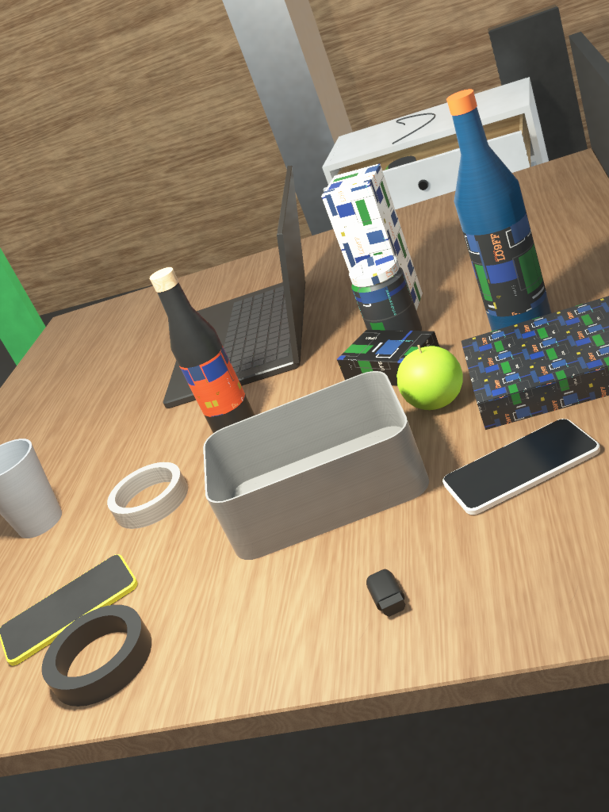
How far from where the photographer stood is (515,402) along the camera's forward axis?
3.085 feet

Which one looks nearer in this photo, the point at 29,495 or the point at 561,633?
the point at 561,633

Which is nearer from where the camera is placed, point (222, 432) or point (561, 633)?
point (561, 633)

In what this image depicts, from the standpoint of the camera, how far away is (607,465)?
841 mm

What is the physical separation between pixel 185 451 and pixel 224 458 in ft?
0.51

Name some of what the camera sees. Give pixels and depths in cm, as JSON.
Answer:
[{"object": "laptop", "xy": [260, 315], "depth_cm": 142.0}]

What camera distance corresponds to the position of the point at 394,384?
1.10m

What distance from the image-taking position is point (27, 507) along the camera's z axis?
3.570 ft

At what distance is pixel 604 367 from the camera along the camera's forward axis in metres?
0.92

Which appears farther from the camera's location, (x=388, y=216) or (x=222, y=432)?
(x=388, y=216)

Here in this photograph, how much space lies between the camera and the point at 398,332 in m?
1.14

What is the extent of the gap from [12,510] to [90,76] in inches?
127.61

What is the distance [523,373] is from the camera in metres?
0.96

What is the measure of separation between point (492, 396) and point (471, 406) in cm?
6.5

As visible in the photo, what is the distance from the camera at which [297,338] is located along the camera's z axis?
49.08 inches

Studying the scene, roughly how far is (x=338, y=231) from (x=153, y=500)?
44.4 cm

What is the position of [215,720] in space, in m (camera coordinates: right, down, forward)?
(-0.076, 0.267, 0.751)

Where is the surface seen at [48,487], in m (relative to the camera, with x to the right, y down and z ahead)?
(-0.323, 0.103, 1.115)
